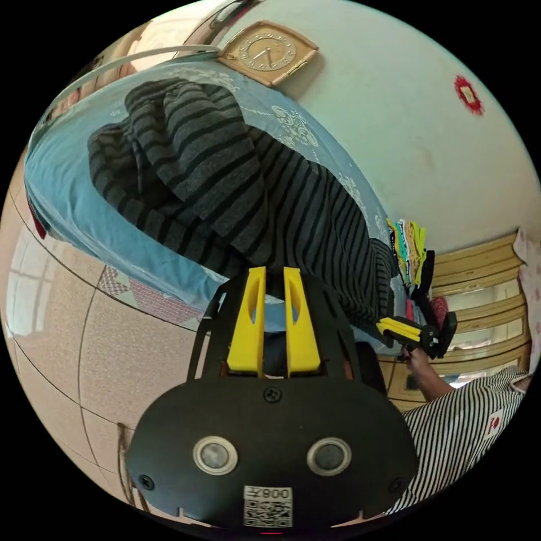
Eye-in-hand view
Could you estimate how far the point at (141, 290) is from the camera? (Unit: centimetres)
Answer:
64.1 centimetres
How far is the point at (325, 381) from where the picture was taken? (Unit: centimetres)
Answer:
5.1 centimetres
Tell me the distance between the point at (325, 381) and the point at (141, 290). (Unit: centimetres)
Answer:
90.9 centimetres
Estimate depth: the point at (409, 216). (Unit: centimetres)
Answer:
104.8 centimetres
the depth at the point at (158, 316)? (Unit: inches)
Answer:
26.6 inches
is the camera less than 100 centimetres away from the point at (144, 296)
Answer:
Yes
